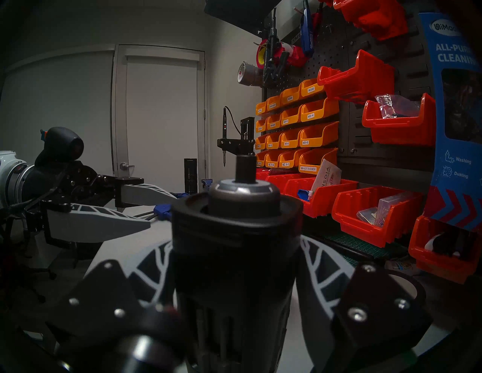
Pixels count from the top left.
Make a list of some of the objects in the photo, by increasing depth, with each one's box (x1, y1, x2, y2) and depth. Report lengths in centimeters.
red plastic bin: [332, 186, 423, 247]; 25.2 cm
clear plastic bag: [375, 94, 420, 119]; 26.4 cm
red plastic bin: [317, 50, 394, 104]; 29.8 cm
red plastic bin: [284, 177, 358, 218]; 39.2 cm
orange plastic bin: [301, 98, 339, 122]; 46.0 cm
black pegboard: [267, 1, 437, 171]; 46.1 cm
orange plastic bin: [299, 121, 339, 147]; 47.0 cm
green cutting mat: [304, 215, 408, 267]; 53.6 cm
red plastic bin: [265, 173, 306, 194]; 55.9 cm
orange plastic bin: [299, 148, 338, 175]; 56.5 cm
orange plastic bin: [280, 105, 303, 126]; 62.7 cm
orange plastic bin: [279, 128, 304, 149]; 64.0 cm
orange plastic bin: [278, 148, 310, 168]; 65.9 cm
orange plastic bin: [266, 114, 281, 130]; 72.2 cm
orange plastic bin: [265, 149, 286, 168]; 73.6 cm
orange plastic bin: [255, 134, 268, 150]; 79.8 cm
white door: [113, 45, 207, 193]; 213.7 cm

